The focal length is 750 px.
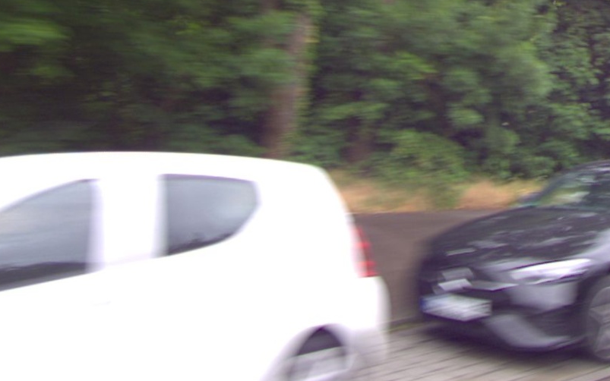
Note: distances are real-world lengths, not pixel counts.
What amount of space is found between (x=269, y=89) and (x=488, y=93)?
18.6 feet

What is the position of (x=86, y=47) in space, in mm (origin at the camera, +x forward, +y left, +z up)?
(11701, 3155, 2053)

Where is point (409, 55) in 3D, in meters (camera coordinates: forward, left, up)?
(14.94, -2.11, 2.61)

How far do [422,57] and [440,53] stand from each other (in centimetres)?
34

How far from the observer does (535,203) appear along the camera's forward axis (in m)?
6.99

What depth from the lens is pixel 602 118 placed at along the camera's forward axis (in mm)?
17895

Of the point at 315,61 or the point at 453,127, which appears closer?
the point at 315,61

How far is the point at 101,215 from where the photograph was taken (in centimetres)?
344

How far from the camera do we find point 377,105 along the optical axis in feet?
41.9

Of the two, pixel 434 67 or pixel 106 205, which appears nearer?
pixel 106 205

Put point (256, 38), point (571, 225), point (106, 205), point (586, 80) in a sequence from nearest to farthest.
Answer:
point (106, 205), point (571, 225), point (256, 38), point (586, 80)

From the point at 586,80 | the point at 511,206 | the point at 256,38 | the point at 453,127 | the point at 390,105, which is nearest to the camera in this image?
the point at 511,206

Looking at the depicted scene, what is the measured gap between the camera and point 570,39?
1613cm

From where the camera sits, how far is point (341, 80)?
13789mm

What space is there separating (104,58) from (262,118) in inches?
107

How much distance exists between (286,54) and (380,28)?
1.74 m

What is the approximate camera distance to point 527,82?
13596 mm

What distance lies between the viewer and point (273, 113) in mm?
12863

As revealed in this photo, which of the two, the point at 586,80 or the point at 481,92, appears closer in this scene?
the point at 481,92

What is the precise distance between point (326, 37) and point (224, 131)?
3.08 meters

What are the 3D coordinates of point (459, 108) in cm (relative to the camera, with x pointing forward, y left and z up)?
(1306, -274, 140)

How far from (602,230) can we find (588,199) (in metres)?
2.23

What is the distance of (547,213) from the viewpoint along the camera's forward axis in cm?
591
